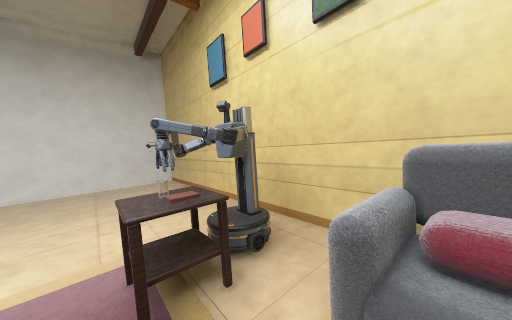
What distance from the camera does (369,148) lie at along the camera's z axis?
163.2 centimetres

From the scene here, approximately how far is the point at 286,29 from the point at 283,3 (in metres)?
0.290

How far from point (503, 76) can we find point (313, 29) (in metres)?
1.426

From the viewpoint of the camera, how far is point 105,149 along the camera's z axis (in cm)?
495.3

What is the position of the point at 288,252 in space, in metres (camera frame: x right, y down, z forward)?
(0.271, 0.771, 1.624)

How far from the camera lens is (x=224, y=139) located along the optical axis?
1.202m

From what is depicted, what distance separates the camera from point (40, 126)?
4.233m

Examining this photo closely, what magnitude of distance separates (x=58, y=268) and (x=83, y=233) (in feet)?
2.668

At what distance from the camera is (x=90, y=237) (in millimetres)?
2175

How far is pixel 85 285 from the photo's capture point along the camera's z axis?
1.342 m

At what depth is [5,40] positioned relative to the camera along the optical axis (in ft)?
12.834

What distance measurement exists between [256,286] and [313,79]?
6.142ft

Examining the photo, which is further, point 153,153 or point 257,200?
point 153,153

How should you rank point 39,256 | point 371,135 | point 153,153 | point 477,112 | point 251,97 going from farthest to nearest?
point 153,153
point 251,97
point 39,256
point 371,135
point 477,112

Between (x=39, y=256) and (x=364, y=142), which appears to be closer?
(x=364, y=142)

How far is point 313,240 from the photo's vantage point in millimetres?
1797

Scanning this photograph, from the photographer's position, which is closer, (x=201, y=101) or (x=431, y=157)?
(x=431, y=157)

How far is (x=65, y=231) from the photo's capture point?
94.48 inches

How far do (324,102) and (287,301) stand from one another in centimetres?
165.6

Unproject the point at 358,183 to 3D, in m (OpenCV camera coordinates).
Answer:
(0.909, 0.208, 1.727)

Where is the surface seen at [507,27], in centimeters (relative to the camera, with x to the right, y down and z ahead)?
(135.7, -71.5, 105.1)

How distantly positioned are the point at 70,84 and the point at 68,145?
1.418 meters

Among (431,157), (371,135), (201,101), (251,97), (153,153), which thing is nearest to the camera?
(431,157)
